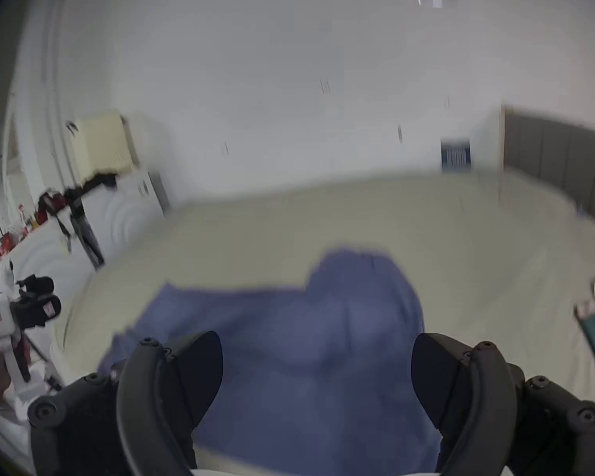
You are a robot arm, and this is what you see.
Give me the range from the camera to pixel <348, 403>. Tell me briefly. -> Pixel <348, 403> has a depth from the camera of 24 centimetres.
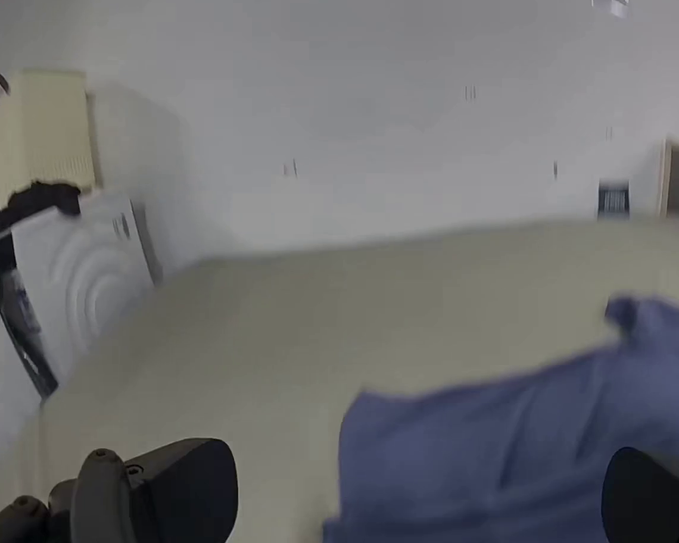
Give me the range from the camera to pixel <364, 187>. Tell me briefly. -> Pixel <364, 187> has a depth from the camera of 115 centimetres.
